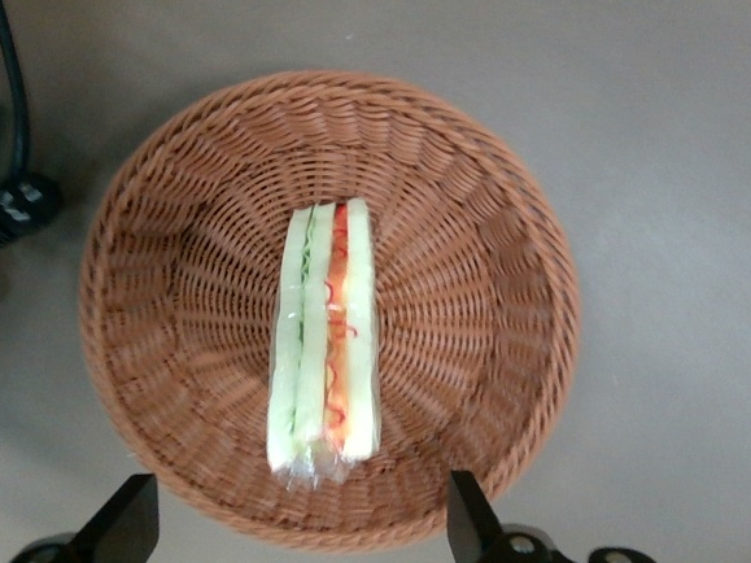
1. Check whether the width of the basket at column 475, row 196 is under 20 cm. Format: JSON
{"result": false}
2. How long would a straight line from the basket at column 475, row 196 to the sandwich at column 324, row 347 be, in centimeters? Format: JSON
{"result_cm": 12.7}
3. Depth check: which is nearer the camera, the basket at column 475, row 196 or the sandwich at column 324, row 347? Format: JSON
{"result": "sandwich"}
